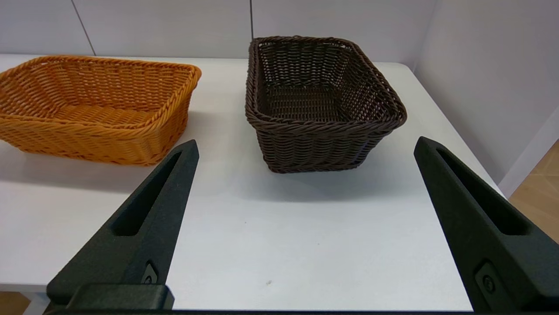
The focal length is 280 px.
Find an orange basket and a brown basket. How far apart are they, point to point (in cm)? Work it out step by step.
Orange basket: at (96, 110), depth ~ 50.4 cm
Brown basket: at (320, 104), depth ~ 52.9 cm
Offset across the image ~ 40.7 cm
Depth offset = 52.9 - 50.4 = 2.5 cm
Straight-line distance = sqrt(offset across the image**2 + depth offset**2) = sqrt(40.7**2 + 2.5**2) = 40.8 cm
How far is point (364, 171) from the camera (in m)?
0.395
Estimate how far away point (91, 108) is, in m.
0.508
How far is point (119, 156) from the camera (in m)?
0.380
